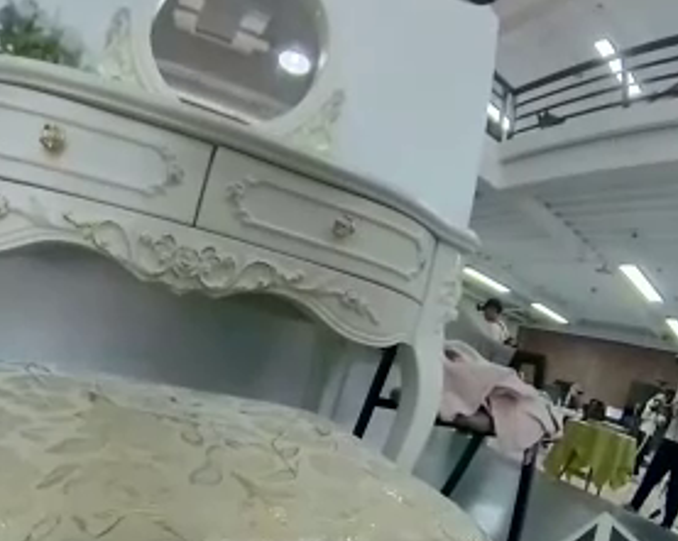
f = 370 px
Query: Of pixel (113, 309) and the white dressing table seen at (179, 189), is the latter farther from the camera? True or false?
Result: False
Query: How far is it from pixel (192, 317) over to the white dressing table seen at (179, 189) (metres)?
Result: It comes to 0.449 m.
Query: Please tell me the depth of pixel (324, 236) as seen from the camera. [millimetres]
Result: 567 mm.
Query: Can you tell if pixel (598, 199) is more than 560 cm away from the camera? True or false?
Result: False
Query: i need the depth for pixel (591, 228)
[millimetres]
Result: That's 3555 mm.
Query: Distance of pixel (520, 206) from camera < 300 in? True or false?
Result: True
